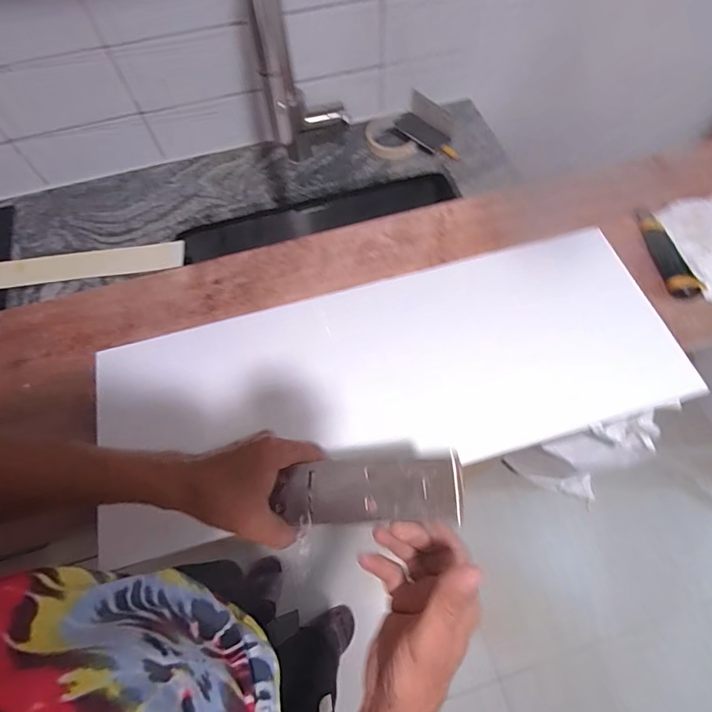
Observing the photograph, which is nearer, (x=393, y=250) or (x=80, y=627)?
(x=80, y=627)

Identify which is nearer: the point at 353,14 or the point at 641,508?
the point at 353,14

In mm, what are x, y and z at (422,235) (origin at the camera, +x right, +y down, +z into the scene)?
(102, -183, 645)

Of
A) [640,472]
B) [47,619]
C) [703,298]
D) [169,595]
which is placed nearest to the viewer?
[47,619]

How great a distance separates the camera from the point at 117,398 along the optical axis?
21.48 inches

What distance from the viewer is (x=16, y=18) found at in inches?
20.69

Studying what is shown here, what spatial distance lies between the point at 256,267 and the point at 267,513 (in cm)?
37.6

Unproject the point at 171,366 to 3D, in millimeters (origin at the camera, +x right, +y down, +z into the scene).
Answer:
(-237, 13, 558)

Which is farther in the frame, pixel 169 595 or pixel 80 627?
pixel 169 595

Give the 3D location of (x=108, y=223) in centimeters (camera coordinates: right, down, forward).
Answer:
(-39.8, -21.4, 69.5)

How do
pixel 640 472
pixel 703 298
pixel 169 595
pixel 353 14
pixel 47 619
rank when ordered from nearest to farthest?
pixel 47 619 < pixel 169 595 < pixel 703 298 < pixel 353 14 < pixel 640 472

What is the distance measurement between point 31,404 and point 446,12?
82.3 cm

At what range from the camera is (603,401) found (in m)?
0.52

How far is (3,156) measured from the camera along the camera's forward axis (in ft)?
2.18

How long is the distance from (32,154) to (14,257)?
16.3cm

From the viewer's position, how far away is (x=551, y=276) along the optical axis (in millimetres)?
594

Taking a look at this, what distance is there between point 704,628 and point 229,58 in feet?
6.07

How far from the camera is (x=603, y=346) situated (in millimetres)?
556

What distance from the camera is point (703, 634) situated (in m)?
1.26

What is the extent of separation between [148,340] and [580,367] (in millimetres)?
565

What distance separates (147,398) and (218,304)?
15.6 centimetres

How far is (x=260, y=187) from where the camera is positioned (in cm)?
72.0

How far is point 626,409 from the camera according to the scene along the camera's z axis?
0.51 meters
